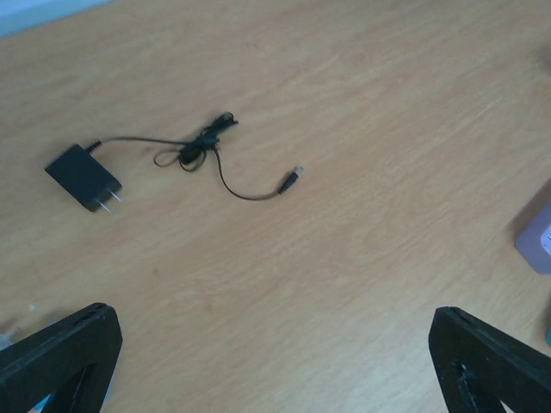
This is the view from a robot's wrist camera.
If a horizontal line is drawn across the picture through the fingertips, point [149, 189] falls above it.
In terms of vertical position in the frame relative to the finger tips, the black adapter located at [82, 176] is further up.
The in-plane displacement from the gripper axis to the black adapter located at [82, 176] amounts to 16.3 cm to the left and 3.0 cm down.
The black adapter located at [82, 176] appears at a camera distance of 28.0 cm.
